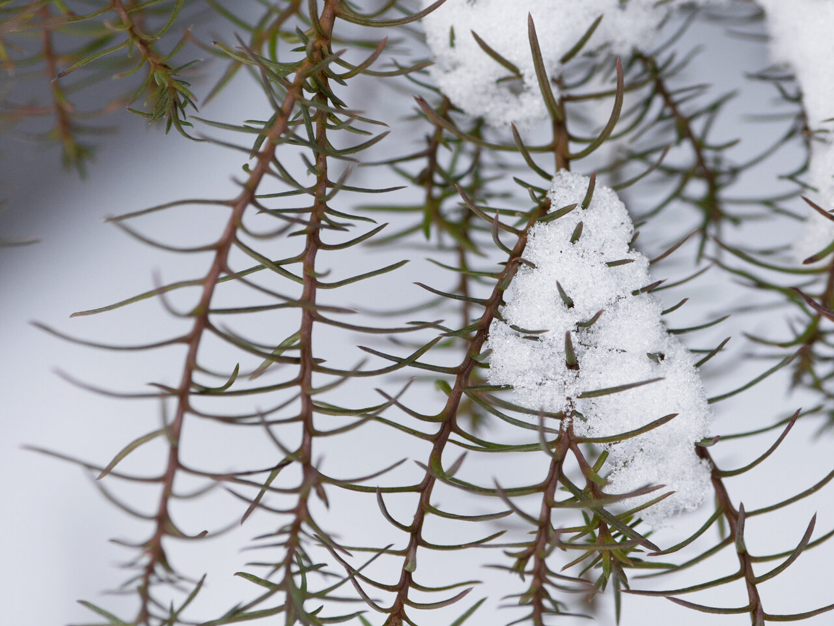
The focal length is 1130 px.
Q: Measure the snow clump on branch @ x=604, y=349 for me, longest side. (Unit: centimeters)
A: 6.2 cm
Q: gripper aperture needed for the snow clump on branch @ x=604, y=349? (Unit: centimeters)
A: 3.1 cm
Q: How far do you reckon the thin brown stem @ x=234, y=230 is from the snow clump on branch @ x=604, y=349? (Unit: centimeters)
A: 6.5 cm
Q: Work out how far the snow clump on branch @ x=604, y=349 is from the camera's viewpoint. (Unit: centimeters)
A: 19.3 cm
